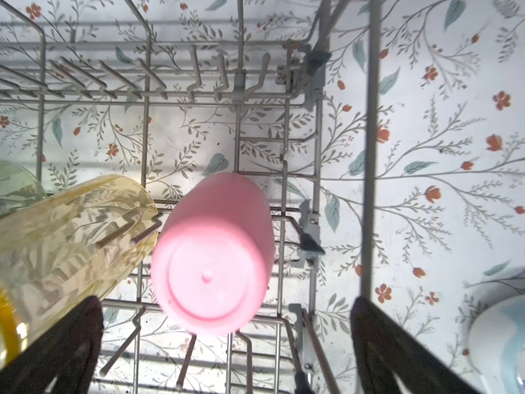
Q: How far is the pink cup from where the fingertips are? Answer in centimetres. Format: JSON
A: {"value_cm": 3.0}
